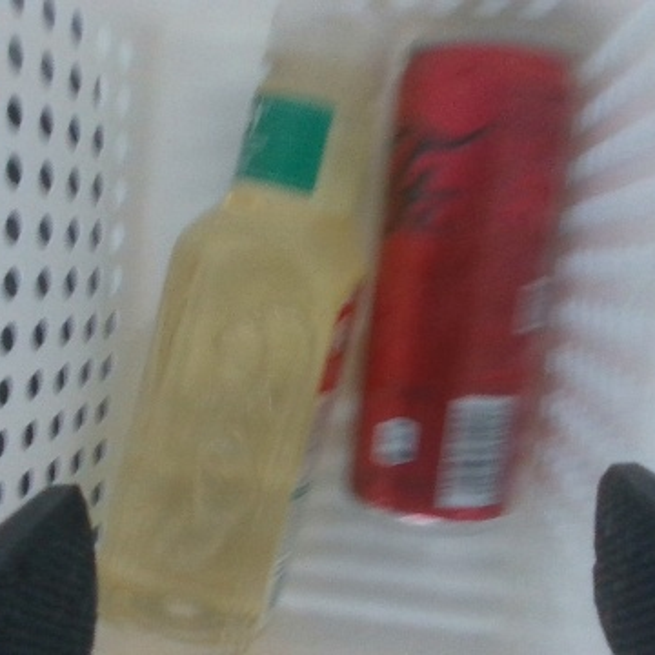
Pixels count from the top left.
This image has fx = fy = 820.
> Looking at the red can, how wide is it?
around 4.9 cm
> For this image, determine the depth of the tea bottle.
around 23.4 cm
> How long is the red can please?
around 14.4 cm
